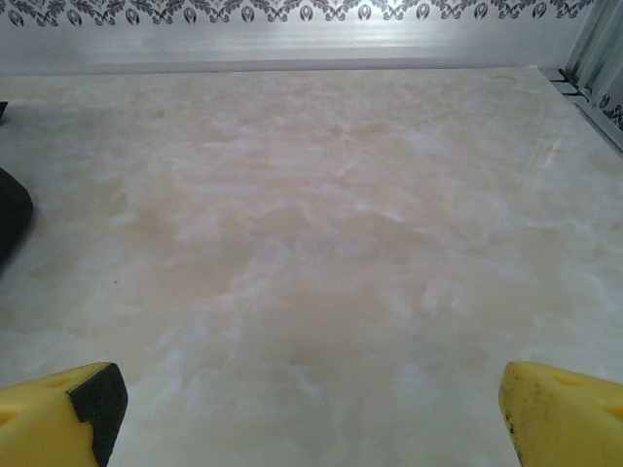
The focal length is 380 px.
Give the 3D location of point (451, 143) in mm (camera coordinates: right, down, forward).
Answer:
(110, -75, 302)

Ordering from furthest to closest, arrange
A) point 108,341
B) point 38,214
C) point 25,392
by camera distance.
point 38,214, point 108,341, point 25,392

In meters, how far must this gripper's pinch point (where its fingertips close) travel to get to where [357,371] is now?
0.091

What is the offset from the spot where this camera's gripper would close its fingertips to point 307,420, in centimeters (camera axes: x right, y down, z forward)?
(-0.3, 4.3, 7.0)

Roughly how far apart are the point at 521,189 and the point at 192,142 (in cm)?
24.9

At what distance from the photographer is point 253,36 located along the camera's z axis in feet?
1.324

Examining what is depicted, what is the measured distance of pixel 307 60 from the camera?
1.371ft

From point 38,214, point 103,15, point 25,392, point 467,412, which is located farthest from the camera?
point 103,15

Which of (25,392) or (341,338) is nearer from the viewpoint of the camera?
(25,392)

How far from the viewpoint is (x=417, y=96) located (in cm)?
35.2

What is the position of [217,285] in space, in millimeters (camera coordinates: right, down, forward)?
(-52, 27, 212)

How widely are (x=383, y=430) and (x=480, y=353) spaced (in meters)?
0.061

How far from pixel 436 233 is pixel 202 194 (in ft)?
0.515

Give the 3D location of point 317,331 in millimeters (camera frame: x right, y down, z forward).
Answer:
(3, 47, 192)

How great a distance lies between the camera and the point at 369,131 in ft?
1.030

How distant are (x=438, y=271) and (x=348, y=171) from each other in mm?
102

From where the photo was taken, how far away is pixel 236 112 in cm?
33.7

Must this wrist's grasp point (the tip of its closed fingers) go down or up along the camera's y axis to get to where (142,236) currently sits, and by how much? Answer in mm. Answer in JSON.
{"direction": "up", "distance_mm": 36}

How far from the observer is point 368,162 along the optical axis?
0.285 metres

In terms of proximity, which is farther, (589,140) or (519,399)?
(589,140)

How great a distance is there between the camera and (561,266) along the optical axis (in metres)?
0.218

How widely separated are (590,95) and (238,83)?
366mm

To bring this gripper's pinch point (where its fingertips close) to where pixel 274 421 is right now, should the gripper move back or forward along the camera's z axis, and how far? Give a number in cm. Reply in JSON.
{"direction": "forward", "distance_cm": 7.0}

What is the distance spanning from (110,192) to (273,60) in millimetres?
242

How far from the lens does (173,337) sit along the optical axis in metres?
0.191

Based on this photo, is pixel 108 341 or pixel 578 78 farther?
pixel 578 78

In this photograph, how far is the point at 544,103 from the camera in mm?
342
